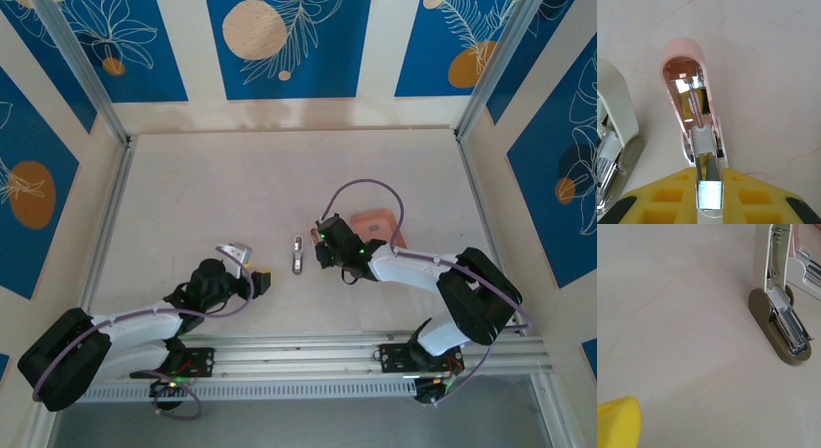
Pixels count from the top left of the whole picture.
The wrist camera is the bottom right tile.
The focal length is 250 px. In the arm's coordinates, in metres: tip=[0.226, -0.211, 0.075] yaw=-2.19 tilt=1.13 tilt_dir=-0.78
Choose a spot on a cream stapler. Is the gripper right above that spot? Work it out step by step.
Cream stapler: at (780, 306)
Spot straight below the gripper: (698, 441)
Offset right in the image ≈ 0.050 m
Offset up in the image ≈ 0.093 m
Image right, in the arm's axes = (cos(yaw), sin(yaw)) = (cos(-2.19), sin(-2.19)) = (-0.580, -0.814)
Image up, in the arm's axes = (-sin(yaw), cos(yaw)) = (0.814, -0.580)
Move = offset right · image right + offset up · image up = 0.050 · (-0.580, -0.814) + 0.093 · (0.814, -0.580) = (0.047, -0.095) m
Target = tip + move = (0.226, -0.211) + (0.047, -0.095) = (0.273, -0.306) m
Distance to move = √(0.047² + (-0.095)²) = 0.106 m
Lined up (within 0.02 m)? 0.106 ≥ 0.02, so no
